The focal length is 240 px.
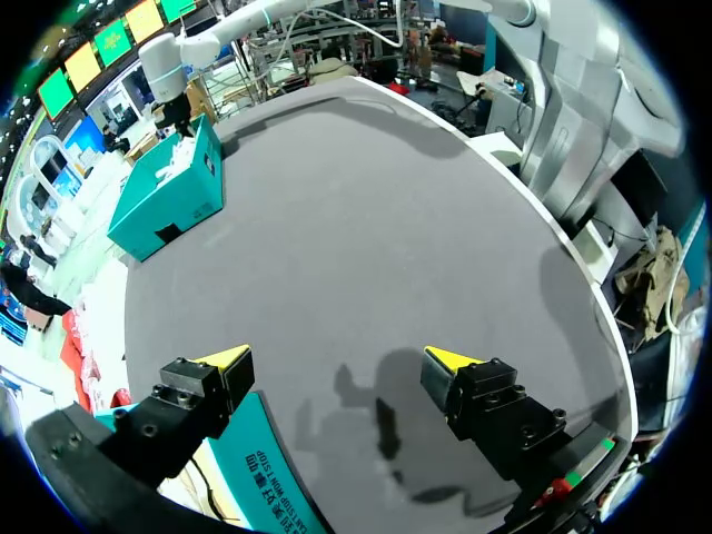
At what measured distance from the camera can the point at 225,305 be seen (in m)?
0.365

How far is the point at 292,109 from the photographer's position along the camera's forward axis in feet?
2.271

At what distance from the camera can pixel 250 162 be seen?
1.809 feet

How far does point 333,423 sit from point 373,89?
992mm

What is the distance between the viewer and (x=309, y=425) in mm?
262

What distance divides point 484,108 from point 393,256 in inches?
92.06

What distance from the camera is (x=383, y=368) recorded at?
29.0cm

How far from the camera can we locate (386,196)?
0.426m

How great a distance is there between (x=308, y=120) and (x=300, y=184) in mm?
311

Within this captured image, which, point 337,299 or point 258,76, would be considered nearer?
point 337,299

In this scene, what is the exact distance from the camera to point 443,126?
0.535 m

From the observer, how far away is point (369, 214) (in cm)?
41.2

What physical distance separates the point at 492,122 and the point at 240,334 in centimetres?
147.0

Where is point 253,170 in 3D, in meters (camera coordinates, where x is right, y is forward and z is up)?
(-0.238, 0.532, 0.238)

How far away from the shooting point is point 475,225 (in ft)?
1.222

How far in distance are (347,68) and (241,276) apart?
2.042 meters

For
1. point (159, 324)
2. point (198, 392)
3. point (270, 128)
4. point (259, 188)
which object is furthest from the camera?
point (270, 128)

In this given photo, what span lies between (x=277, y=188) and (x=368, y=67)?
9.117ft

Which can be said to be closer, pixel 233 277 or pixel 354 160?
pixel 233 277

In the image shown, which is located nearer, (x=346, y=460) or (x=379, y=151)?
(x=346, y=460)

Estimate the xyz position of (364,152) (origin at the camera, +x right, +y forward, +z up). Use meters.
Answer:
(0.040, 0.501, 0.258)

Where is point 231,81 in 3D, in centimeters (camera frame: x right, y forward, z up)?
(-170.9, 239.1, 272.4)

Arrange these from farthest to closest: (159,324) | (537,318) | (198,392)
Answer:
(159,324) > (537,318) > (198,392)
